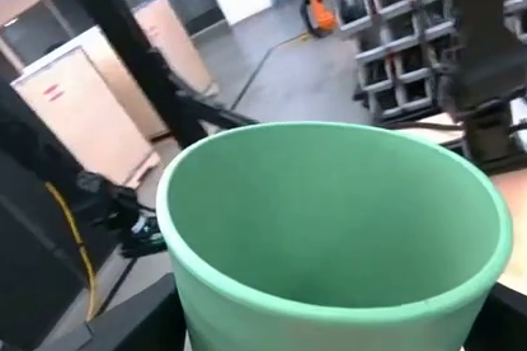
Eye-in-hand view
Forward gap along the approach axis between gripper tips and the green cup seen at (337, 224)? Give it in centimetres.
3 centimetres.

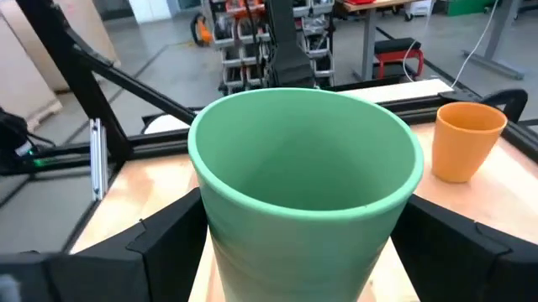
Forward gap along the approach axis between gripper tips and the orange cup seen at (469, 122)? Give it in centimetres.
28 centimetres.

